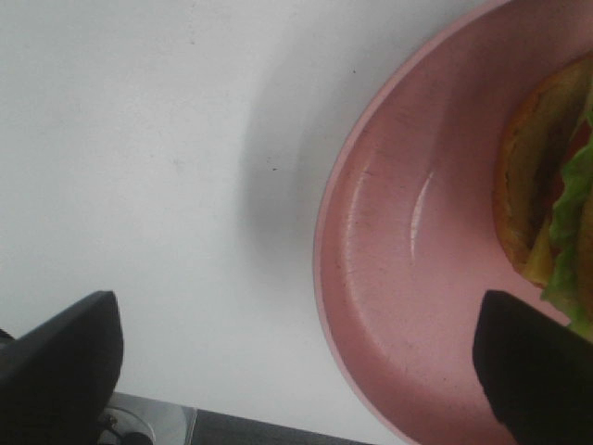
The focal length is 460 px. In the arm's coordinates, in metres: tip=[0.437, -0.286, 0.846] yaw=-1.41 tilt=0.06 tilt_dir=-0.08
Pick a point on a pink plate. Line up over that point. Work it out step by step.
Pink plate: at (409, 254)
Going straight down, the gripper lands at: (289, 217)
Error right in the image ≈ 0.053 m
Error up in the image ≈ -0.017 m
Image right, in the arm's axes = (cos(yaw), sin(yaw)) = (cos(-1.41), sin(-1.41)) = (0.160, -0.987)
Image up, in the arm's axes = (-sin(yaw), cos(yaw)) = (0.987, 0.160)
Move = error right × image right + error up × image up = 0.053 × (0.160, -0.987) + (-0.017) × (0.987, 0.160) = (-0.008, -0.055) m
New position = tip + move = (0.437, -0.286) + (-0.008, -0.055) = (0.429, -0.341) m
Distance to move = √((-0.008)² + (-0.055)²) = 0.056 m
Lined up to begin with (within 0.02 m)? 0.056 ≥ 0.02, so no
